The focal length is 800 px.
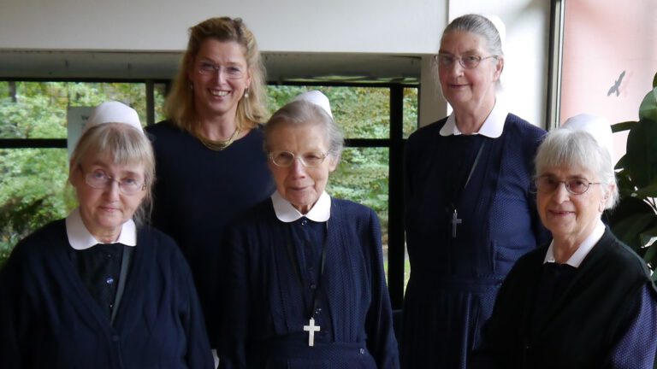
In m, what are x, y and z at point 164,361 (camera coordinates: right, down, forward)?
(-0.45, 0.49, 2.21)

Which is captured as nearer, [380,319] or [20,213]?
[380,319]

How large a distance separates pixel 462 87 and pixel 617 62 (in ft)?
7.86

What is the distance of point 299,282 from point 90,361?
62 centimetres

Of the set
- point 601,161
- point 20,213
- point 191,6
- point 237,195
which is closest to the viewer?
point 601,161

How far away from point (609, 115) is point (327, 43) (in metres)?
1.75

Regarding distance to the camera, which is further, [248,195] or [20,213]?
[20,213]

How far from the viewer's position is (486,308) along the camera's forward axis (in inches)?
106

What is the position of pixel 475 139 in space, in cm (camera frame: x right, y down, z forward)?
(51, -16, 278)

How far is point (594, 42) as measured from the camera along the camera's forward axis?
4926 mm

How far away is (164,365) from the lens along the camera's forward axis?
7.26 feet

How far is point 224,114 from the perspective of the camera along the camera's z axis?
108 inches

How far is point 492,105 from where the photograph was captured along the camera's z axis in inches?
110

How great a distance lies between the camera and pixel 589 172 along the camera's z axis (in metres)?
2.06

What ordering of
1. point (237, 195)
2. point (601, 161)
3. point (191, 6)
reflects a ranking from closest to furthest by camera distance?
point (601, 161) → point (237, 195) → point (191, 6)

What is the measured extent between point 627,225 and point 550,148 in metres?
1.36

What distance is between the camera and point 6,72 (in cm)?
547

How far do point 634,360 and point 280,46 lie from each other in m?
3.32

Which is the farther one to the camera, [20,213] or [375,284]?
[20,213]

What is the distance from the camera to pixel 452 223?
2721mm

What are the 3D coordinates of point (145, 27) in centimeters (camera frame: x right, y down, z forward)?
(-107, -92, 470)

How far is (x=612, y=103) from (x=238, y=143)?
2.89 meters

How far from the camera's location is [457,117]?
2848 millimetres
